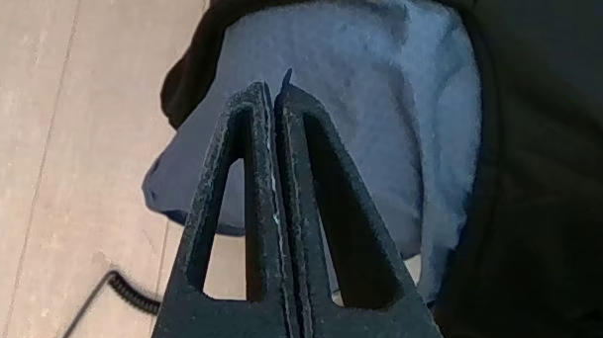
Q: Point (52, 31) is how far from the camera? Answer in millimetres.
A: 996 millimetres.
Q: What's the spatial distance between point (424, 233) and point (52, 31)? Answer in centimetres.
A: 78.8 centimetres.
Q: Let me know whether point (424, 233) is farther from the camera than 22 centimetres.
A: Yes.
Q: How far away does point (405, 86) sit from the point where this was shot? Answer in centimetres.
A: 38.3 centimetres.
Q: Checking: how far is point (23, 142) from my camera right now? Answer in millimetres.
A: 965 millimetres.
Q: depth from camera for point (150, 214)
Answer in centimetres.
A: 95.7 centimetres.
